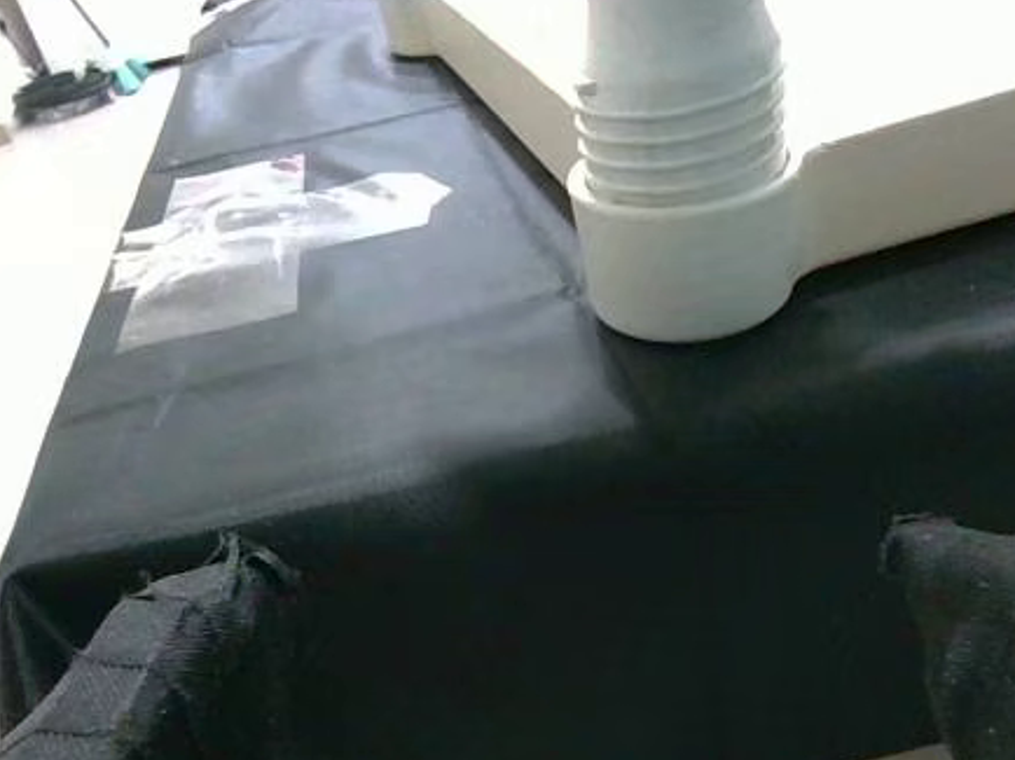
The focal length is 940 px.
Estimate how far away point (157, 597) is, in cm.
8.5
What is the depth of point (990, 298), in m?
0.201
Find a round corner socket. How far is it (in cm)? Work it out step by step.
Position in the image: (674, 277)
Endpoints: (583, 255), (802, 248)
Size in the image = sqrt((802 - 583)^2 + (255 - 248)^2) = 219 px
Physical size: about 5.0 cm
Distance = focal length * physical size / size in the image = 940 * 5.0 / 219 = 21.5 cm
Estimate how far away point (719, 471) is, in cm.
19.0
